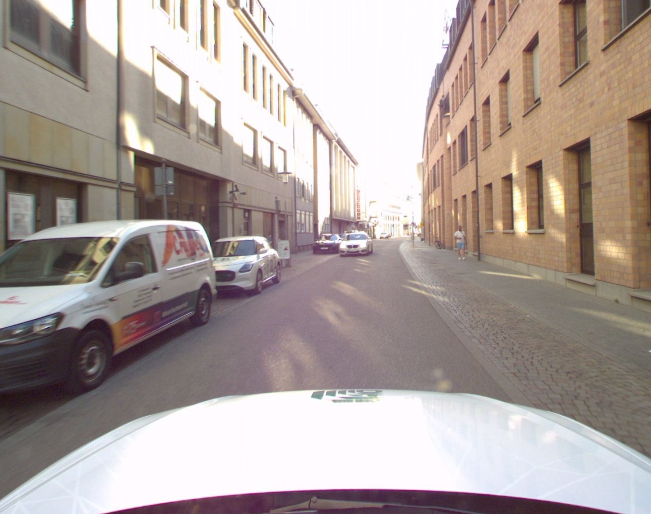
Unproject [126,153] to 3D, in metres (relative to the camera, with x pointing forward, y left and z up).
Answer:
(11.83, 5.39, 2.79)

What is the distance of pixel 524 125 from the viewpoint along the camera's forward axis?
44.8 ft

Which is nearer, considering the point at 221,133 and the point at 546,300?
the point at 546,300

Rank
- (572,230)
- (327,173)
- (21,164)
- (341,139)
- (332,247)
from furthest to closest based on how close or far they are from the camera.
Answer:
(341,139) > (327,173) > (332,247) > (572,230) > (21,164)

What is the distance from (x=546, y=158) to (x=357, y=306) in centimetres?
758

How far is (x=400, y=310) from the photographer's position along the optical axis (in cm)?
804

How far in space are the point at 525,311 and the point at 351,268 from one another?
9579mm

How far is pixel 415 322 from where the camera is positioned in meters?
7.12

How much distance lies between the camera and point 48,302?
170 inches

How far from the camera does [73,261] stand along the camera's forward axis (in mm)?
6855

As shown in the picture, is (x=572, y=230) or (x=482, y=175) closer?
(x=572, y=230)

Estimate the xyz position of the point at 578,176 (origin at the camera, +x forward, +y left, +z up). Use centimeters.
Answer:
(1079, -647, 205)

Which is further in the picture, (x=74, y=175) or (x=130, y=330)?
(x=74, y=175)

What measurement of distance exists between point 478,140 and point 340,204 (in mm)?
31416

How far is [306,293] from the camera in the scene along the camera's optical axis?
10410 millimetres

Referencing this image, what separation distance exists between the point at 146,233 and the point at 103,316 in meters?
1.59

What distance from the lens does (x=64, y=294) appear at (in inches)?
178

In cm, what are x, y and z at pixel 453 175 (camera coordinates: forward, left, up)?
(2857, -858, 540)

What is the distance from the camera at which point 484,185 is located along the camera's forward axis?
64.7ft

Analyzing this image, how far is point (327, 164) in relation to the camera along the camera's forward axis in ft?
149

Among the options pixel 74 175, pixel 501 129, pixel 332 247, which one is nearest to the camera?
pixel 74 175

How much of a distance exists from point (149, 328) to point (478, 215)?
1775 cm

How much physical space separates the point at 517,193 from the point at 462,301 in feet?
23.0
